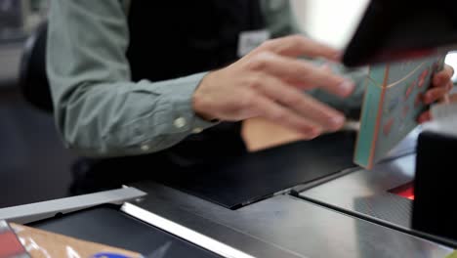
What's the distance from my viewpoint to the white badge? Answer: About 116.7 cm.
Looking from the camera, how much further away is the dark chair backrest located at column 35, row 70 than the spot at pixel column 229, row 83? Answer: About 44.4 cm.
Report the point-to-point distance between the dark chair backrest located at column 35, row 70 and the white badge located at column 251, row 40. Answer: About 33.0 cm.
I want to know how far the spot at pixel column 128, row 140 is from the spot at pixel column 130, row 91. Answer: About 5.4 cm.
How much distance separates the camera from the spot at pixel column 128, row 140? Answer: About 86.9 cm.
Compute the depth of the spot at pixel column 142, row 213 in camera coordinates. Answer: About 79.9 cm.
